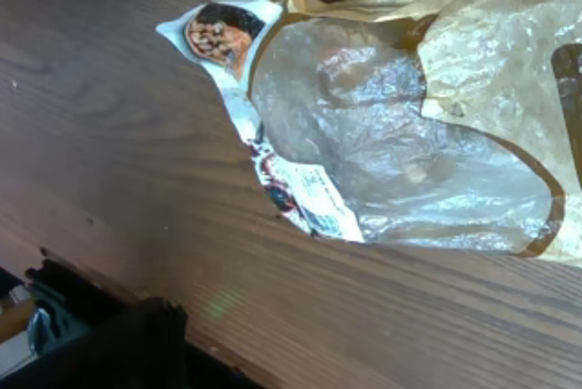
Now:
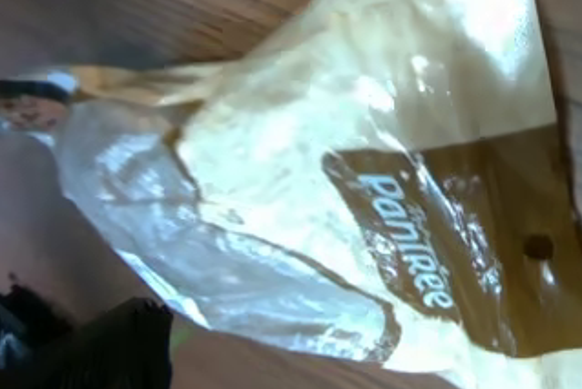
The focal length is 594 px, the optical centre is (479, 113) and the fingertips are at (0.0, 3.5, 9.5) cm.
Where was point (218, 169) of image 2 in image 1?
[454, 66]
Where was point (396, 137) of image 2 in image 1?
out of view
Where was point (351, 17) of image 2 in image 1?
out of view
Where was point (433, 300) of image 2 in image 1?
out of view
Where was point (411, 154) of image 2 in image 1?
out of view
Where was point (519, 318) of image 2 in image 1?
out of view
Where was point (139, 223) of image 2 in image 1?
[353, 125]
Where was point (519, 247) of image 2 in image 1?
out of view
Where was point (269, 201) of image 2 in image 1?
[493, 93]
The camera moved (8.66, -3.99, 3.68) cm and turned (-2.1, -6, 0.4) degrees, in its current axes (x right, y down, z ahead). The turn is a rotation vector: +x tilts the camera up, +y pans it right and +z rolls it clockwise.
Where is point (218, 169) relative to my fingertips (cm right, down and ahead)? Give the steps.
Match in image 1: (454, 66)
Lens distortion: small
Without the rotation = (454, 66) rotated by (2.1, 6, -0.4) degrees = (516, 44)
Shift in x = 516 - 218 = 298 px
Pixels from centre = 516 - 479 = 37 px
Depth = (focal length × move right - pixels from centre × move ahead) / shift = (594 × 8.66 - 37 × 3.68) / 298 = (5144.04 - 136.16) / 298 = 5007.88 / 298 = 16.8 cm
Right of the camera = (x - centre x) × depth / focal length = (218 - 479) × 16.8 / 594 = -7.4 cm
Down from the camera = (y - centre y) × depth / focal length = (169 - 113) × 16.8 / 594 = 1.6 cm
Offset = (right, down, depth) - fingertips = (-7.4, 1.6, 16.8) - (0.0, 3.5, 9.5) = (-7.4, -1.9, 7.3) cm
If I closed now, would that point be between the fingertips? no
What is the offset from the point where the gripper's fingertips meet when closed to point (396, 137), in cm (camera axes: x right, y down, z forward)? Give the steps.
Match in image 1: out of view, so can't triangulate
Depth ≈ 14.4 cm
Right of the camera = (x - centre x) × depth / focal length = (396 - 479) × 14.4 / 594 = -2.0 cm
Down from the camera = (y - centre y) × depth / focal length = (137 - 113) × 14.4 / 594 = 0.6 cm
Offset = (right, down, depth) - fingertips = (-2.0, 0.6, 14.4) - (0.0, 3.5, 9.5) = (-2.0, -2.9, 4.9) cm
If I closed now, would that point be between the fingertips? no
